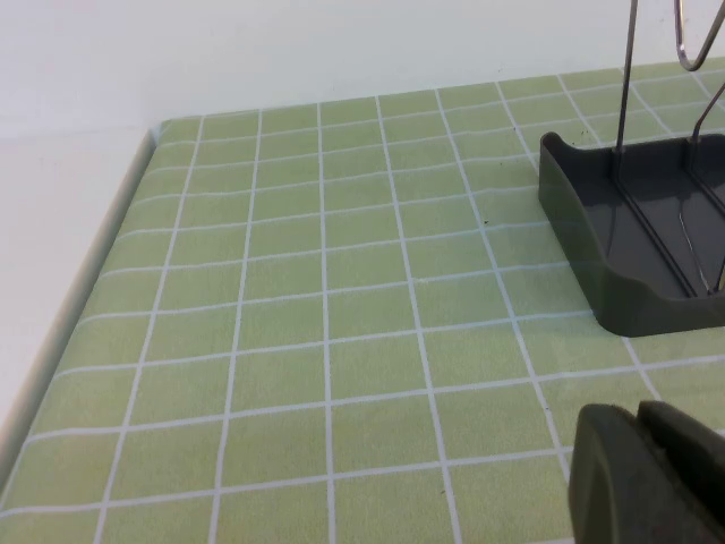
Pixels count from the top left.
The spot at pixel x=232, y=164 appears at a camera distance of 20.8 inches.
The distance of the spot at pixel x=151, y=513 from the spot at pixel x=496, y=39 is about 17.8 inches.
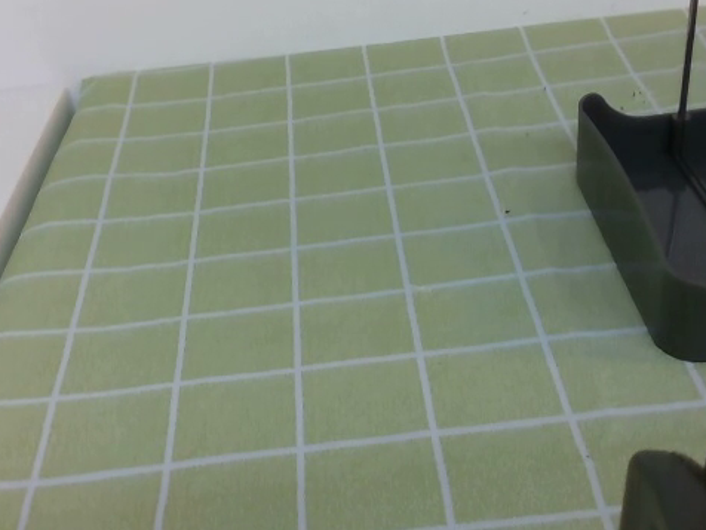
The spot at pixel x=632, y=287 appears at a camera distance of 14.8 inches.
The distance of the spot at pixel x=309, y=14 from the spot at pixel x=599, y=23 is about 7.4 inches.
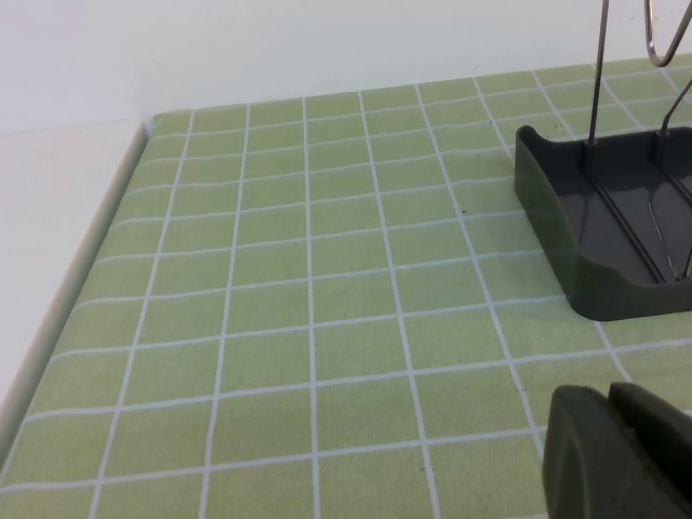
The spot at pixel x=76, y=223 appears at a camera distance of 18.7 inches.
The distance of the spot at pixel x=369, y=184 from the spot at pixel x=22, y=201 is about 10.5 inches.
